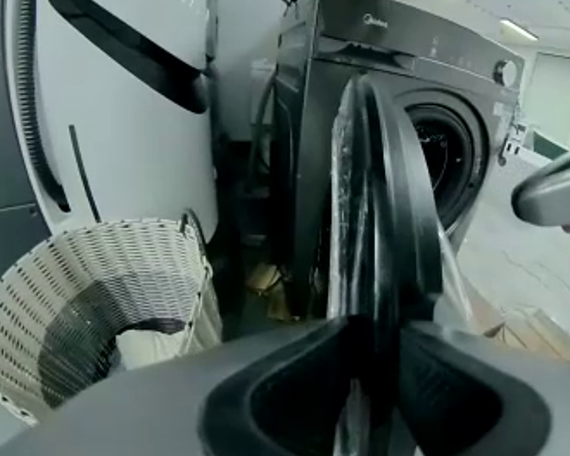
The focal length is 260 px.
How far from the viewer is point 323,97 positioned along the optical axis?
427 mm

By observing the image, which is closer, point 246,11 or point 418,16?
point 418,16

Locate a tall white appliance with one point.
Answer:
(69,68)

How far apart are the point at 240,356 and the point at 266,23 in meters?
1.868

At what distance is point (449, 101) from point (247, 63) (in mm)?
1457

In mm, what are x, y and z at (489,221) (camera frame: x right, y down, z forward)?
(1849, -8, 1896)

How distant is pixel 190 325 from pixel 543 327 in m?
1.517

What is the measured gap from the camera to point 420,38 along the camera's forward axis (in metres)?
0.362

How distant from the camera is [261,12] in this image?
4.423ft

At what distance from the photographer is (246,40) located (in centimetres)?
143.8

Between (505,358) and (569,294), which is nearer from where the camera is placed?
(505,358)

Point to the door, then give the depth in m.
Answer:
(444, 156), 0.580 m

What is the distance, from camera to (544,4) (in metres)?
1.610

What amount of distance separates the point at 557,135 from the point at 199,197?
19.617 ft

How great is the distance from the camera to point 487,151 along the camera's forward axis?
54.1 cm

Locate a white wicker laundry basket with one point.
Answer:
[94, 310]

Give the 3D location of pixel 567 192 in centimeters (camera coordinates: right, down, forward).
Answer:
(15.0, -1.5, 8.6)

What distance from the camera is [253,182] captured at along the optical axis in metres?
1.191

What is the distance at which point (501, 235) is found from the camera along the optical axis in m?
1.724

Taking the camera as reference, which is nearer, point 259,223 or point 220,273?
point 220,273
